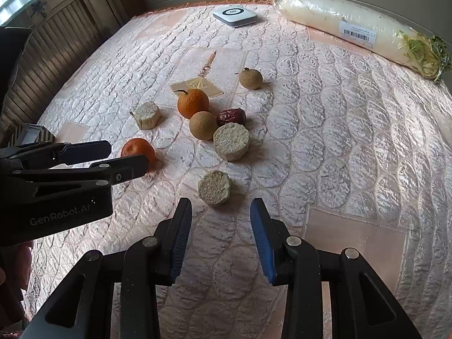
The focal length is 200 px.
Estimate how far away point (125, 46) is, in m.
0.376
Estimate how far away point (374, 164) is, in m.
0.138
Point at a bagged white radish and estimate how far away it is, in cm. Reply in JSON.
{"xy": [362, 26], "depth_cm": 18.0}
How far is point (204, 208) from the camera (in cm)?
15.7
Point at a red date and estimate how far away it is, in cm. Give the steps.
Position in the image: (231, 115)
Edge pixels: (216, 117), (245, 116)
Size in pixels = √((245 - 216)² + (117 - 116)²) = 29 px
True size ≈ 2.7 cm
Distance from the camera = focal length · true size / size in pixels = 200 · 2.7 / 29 = 18.6 cm
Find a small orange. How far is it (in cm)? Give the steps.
Position in the image: (193, 100)
Edge pixels: (177, 105), (208, 101)
Size in pixels = √((208 - 177)² + (105 - 101)²) = 31 px
True size ≈ 3.1 cm
Distance from the camera = focal length · true size / size in pixels = 200 · 3.1 / 31 = 20.0 cm
